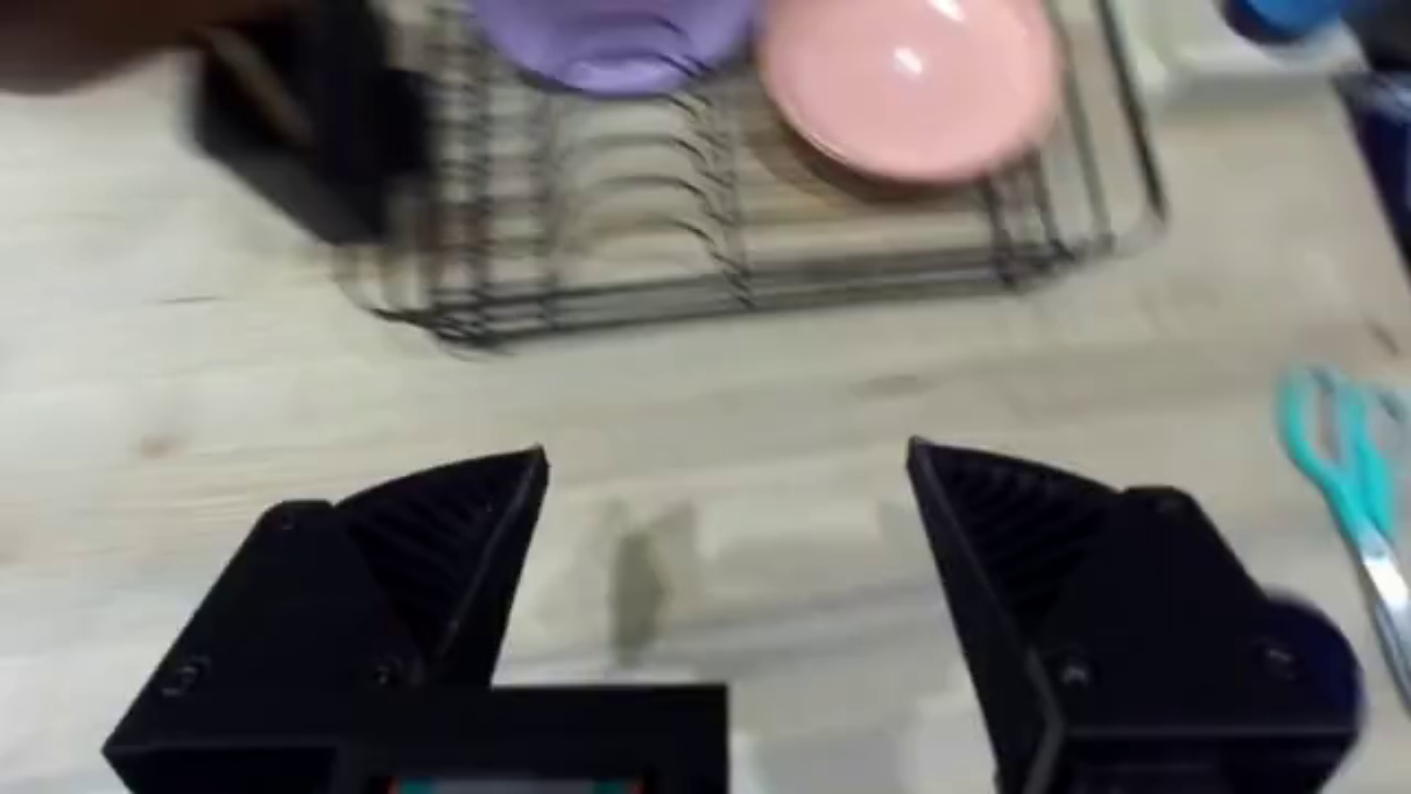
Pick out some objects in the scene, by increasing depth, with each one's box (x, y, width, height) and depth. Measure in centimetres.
- teal scissors: [1279, 366, 132, 342], 46.9 cm
- white plastic container: [1113, 0, 252, 108], 48.3 cm
- black wire dish rack: [340, 0, 826, 348], 48.7 cm
- pink bowl: [758, 0, 302, 183], 49.6 cm

